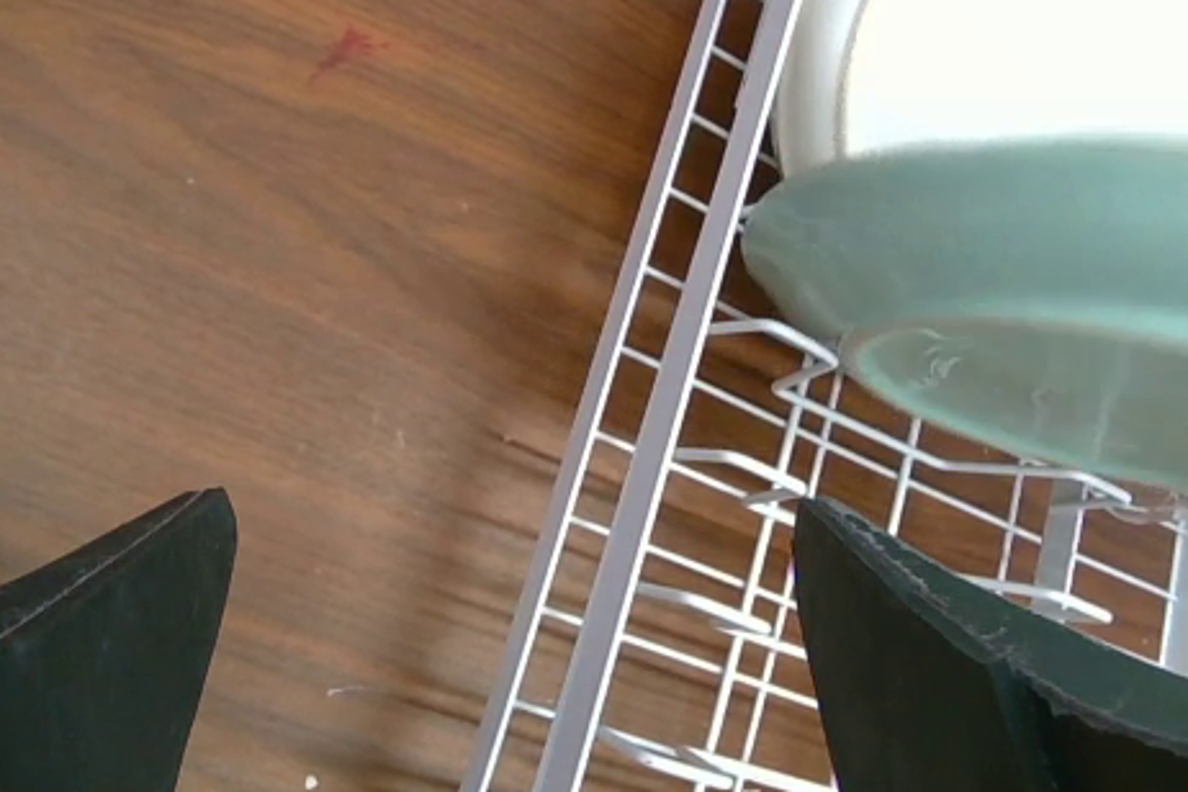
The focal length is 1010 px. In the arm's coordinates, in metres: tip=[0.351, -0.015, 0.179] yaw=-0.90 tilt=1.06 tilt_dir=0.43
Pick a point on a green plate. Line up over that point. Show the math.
Green plate: at (1024, 294)
Where the gripper would land: (317, 522)
Error right in the image ≈ 0.116 m
Error up in the image ≈ 0.045 m
Image right, in the arm's axes = (cos(yaw), sin(yaw)) = (cos(-0.90), sin(-0.90)) = (0.622, -0.783)
Image up, in the arm's axes = (-sin(yaw), cos(yaw)) = (0.783, 0.622)
Move = error right × image right + error up × image up = 0.116 × (0.622, -0.783) + 0.045 × (0.783, 0.622) = (0.107, -0.063) m
Goal = tip + move = (0.351, -0.015) + (0.107, -0.063) = (0.458, -0.078) m
Length of the move = √(0.107² + (-0.063)²) = 0.124 m
Lined up before the move (within 0.02 m)? 0.124 ≥ 0.02, so no
